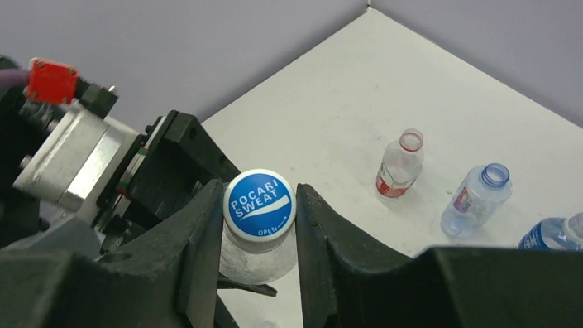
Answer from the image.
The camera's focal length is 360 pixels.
Distance from the bottle at (484, 192) to the blue cap at (260, 196)? [centimeters]
Answer: 43.8
Quick check: width of the bottle at (484, 192)? [centimeters]
Answer: 5.5
Can you tell me which is farther away, the bottle at (484, 192) or the blue cap?
Answer: bottle
